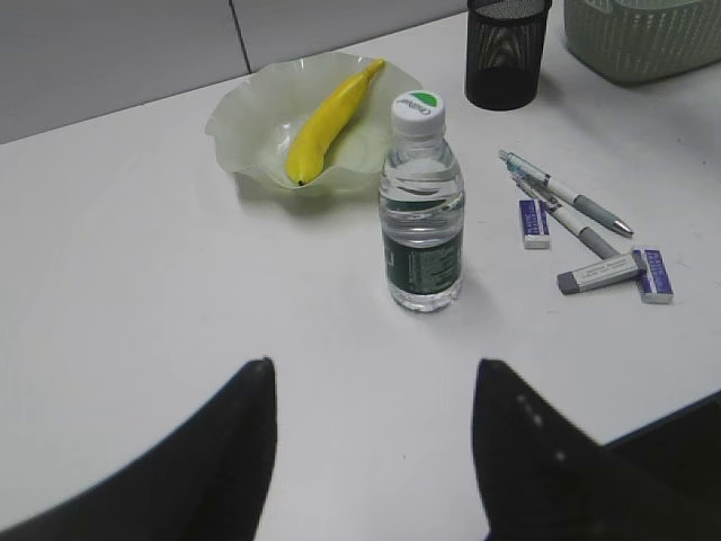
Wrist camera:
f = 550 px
> Someone sharing the camera's viewpoint is told to glance toward the eraser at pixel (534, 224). With 12 o'clock straight ahead, should they glance nearer 3 o'clock or 9 o'clock?
Options: 9 o'clock | 3 o'clock
3 o'clock
> Which way should I push the banana to get it closer to the eraser: right or left, from the camera's view?
Options: right | left
right
> With y measured downward from the top of the image, whose center has the lower y number, the banana or the bottle at pixel (421, 202)?
Options: the banana | the bottle
the banana
